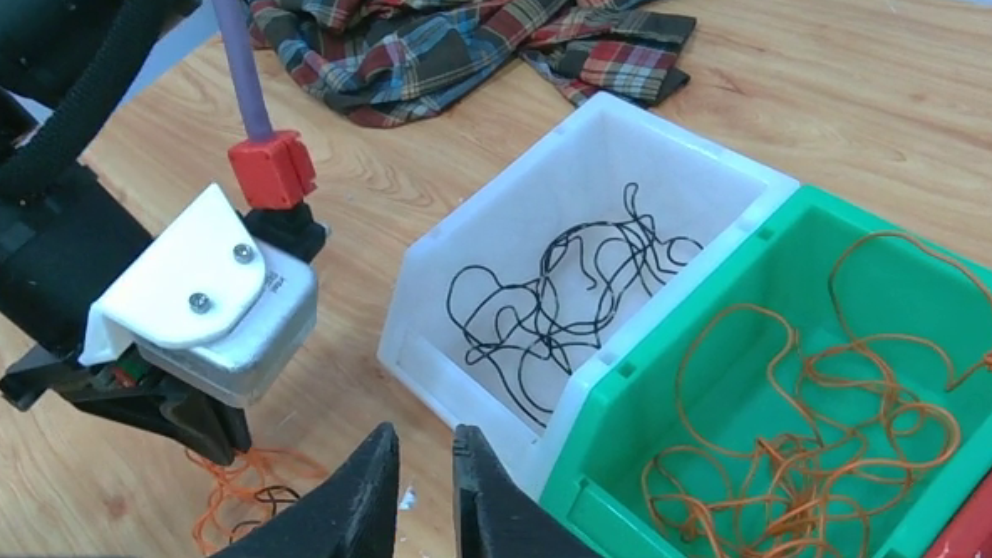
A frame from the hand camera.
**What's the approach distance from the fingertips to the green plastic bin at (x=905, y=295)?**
0.133 metres

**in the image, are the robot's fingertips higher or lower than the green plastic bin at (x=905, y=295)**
lower

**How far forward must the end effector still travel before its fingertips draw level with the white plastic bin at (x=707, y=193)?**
0.205 metres

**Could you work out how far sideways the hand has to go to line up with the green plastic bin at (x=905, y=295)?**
0.196 metres to the right

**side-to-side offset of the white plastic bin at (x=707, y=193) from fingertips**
0.128 metres to the right

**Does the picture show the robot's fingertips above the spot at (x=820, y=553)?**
yes

